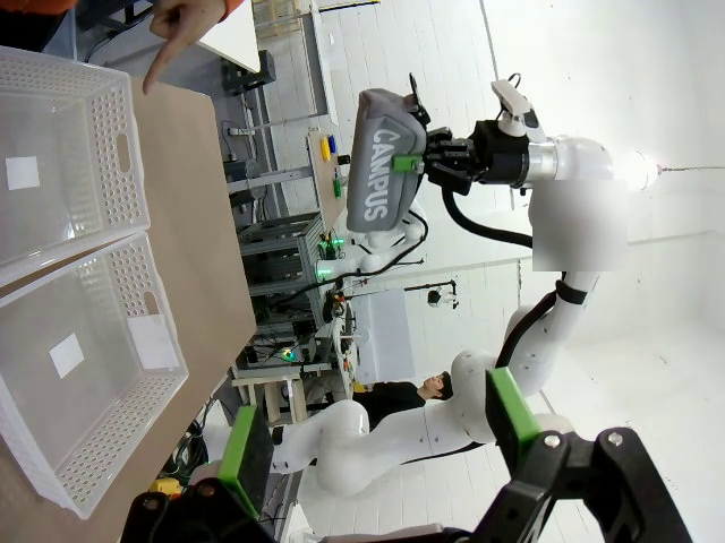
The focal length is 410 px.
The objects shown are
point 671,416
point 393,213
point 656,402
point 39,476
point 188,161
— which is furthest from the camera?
point 656,402

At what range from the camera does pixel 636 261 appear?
388.6 cm

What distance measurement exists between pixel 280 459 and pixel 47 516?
58.2cm

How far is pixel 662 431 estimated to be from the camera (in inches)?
102.44

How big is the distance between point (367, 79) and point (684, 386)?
14.172 ft

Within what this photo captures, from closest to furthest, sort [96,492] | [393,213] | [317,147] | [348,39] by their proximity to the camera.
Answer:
[96,492]
[393,213]
[317,147]
[348,39]

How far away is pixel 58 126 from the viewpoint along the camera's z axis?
0.38 metres

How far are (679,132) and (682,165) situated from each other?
1.209 feet

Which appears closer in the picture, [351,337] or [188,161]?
[188,161]

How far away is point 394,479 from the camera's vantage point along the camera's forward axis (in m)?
2.86

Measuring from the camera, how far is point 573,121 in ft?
11.72

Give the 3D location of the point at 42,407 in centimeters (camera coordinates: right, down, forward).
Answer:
(-33.8, 13.8, 32.3)

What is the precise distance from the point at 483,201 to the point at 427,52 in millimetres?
1608

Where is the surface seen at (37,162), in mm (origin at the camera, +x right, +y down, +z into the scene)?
(-370, -131, 349)

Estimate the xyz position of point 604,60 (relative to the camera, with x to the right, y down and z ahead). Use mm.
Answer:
(2471, -2227, 3294)

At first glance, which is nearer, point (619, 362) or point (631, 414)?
point (631, 414)

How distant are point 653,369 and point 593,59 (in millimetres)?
3216

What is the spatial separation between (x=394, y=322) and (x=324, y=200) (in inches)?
34.79

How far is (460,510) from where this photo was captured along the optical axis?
7.927ft

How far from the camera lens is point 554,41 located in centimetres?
333.8

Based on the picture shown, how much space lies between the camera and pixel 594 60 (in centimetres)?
331.8

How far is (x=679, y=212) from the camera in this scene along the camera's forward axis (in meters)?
3.62

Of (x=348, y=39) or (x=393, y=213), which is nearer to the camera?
(x=393, y=213)
